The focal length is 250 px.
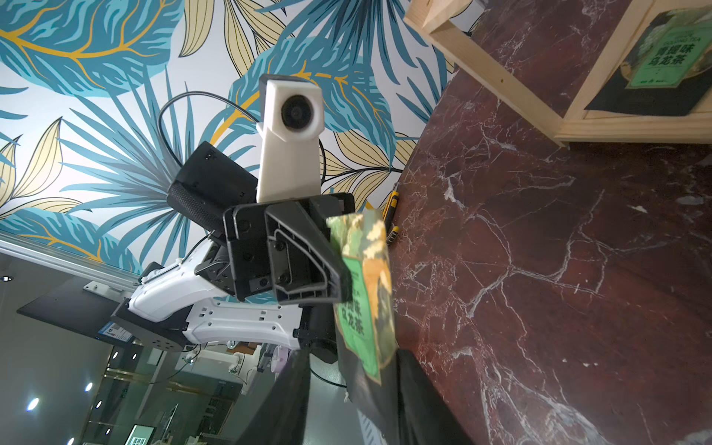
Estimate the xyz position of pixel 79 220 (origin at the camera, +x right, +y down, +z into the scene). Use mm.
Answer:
(-657, 3, 606)

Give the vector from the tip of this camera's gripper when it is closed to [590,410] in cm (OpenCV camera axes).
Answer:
(18.9, 8.9, 10.0)

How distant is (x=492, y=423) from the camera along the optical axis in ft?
0.830

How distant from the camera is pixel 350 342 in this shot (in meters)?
0.123

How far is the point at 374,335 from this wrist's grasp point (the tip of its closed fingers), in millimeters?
13

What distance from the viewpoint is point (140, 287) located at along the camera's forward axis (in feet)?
1.256

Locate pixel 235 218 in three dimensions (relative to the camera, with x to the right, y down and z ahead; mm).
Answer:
(-73, 0, 159)

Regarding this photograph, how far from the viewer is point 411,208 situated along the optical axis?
21.73 inches

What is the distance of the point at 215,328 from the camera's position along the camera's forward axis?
0.415 metres

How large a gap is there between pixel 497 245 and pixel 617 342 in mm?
141

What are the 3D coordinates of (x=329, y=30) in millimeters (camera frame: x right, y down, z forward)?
(-48, -422, 597)

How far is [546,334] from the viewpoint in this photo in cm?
24.0

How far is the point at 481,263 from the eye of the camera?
334 millimetres

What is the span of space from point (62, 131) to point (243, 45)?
17.18 inches

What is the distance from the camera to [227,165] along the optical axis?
0.751 ft

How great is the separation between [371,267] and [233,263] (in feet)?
0.374

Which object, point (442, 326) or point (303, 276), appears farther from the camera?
point (442, 326)

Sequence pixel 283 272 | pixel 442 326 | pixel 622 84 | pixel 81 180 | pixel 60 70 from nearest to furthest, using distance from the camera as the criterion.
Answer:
pixel 283 272
pixel 622 84
pixel 442 326
pixel 60 70
pixel 81 180

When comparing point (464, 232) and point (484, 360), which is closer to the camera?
point (484, 360)

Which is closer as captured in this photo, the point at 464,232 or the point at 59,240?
the point at 464,232

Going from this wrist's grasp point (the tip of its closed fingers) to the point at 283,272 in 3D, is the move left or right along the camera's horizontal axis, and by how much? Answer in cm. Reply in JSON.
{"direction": "left", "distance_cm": 4.5}

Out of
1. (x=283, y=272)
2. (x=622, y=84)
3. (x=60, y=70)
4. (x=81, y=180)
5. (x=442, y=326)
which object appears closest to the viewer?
(x=283, y=272)

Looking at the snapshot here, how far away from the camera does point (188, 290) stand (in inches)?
13.01

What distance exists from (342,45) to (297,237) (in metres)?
0.618

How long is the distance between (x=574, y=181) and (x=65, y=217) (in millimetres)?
983

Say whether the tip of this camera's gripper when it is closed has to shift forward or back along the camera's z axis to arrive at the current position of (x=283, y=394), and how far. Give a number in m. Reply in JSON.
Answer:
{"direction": "back", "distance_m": 0.025}

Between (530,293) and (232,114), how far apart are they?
66.4 cm
